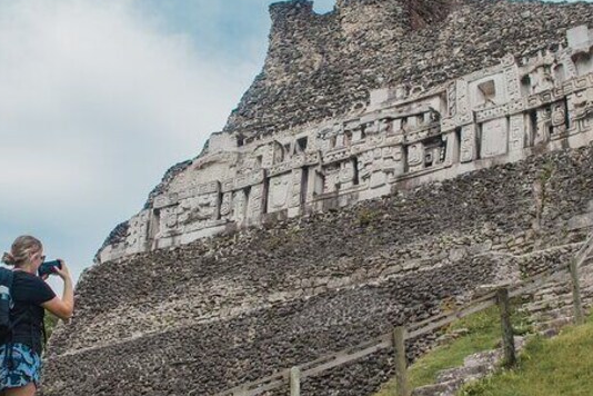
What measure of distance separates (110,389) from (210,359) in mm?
2528

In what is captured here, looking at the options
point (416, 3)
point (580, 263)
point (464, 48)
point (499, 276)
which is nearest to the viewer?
point (580, 263)

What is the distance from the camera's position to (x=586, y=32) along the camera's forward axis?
2383cm

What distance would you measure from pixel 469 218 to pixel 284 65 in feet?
39.2

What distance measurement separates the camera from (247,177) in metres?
27.5

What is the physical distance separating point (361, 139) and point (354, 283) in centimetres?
581

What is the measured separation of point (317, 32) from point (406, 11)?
3011mm

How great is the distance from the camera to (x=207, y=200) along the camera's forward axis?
27.8 metres

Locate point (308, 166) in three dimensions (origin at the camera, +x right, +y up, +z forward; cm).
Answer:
(31, 85, 2645)

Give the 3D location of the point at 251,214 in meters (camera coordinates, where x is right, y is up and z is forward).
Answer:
(-1.21, -0.43, 26.55)

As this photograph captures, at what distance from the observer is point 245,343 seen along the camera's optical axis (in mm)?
20951

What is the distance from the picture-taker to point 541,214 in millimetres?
20728

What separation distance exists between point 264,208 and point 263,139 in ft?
10.0

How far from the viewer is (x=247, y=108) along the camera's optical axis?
101 ft

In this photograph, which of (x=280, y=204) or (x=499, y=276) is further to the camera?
(x=280, y=204)

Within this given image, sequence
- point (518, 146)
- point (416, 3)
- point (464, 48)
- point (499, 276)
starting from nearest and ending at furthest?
point (499, 276) < point (518, 146) < point (464, 48) < point (416, 3)

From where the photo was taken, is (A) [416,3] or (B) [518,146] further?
(A) [416,3]

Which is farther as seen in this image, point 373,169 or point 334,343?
point 373,169

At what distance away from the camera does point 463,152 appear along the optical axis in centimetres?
2374

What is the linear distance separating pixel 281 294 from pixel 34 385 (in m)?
15.0

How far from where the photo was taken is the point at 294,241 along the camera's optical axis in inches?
967

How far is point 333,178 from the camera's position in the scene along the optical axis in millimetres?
26026

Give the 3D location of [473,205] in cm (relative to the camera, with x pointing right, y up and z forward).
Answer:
(395, -16, 2200)
